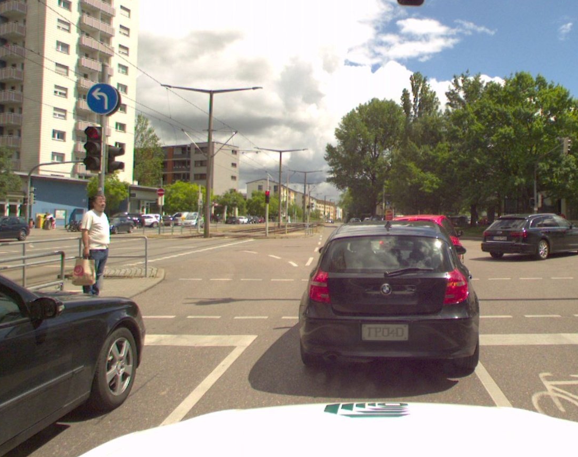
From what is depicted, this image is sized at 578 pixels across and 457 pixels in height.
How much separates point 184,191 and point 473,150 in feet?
152

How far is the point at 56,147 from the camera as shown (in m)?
68.1

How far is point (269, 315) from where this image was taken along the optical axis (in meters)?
7.73

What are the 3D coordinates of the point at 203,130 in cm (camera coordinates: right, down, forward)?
(-535, -633, 3450)

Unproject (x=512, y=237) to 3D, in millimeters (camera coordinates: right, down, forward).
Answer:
(6885, 292, 14990)

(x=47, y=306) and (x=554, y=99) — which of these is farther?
(x=554, y=99)

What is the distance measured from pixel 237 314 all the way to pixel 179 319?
0.80 metres

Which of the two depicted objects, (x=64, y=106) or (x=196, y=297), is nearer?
(x=196, y=297)

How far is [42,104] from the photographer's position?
6631 centimetres

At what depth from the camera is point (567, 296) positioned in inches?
329

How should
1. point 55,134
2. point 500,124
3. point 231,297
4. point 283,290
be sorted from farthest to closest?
point 55,134, point 500,124, point 283,290, point 231,297

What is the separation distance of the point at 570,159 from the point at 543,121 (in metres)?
4.30

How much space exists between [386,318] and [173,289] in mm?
7058

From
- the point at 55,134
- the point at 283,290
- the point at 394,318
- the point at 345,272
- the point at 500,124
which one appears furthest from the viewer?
the point at 55,134

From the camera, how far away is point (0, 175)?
4865cm

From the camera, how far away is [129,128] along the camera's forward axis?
77551 millimetres

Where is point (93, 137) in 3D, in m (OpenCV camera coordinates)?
(-25.22, -12.06, 71.92)

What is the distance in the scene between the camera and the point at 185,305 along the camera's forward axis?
8.78 m

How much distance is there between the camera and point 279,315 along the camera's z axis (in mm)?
7661

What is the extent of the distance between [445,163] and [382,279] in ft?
138

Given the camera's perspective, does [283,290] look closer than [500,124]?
Yes

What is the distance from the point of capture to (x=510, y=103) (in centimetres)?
3822

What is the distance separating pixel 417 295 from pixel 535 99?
36.7 meters
